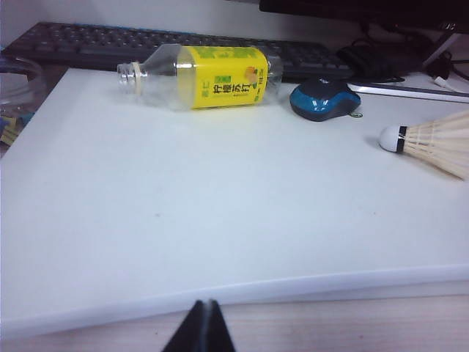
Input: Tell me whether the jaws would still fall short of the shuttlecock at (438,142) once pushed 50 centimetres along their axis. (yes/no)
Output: No
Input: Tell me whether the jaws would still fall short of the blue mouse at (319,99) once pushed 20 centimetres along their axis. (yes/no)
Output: Yes
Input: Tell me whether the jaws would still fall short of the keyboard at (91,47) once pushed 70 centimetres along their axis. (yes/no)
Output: No
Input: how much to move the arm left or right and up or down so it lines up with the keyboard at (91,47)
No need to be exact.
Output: Left: 18 centimetres, up: 2 centimetres
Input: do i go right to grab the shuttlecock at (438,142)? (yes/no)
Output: Yes
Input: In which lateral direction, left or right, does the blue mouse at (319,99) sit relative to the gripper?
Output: Right
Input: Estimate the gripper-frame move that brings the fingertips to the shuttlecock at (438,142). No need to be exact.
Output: Right: 19 centimetres, down: 5 centimetres, forward: 23 centimetres
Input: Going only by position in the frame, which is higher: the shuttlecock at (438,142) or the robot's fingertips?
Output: The shuttlecock at (438,142)
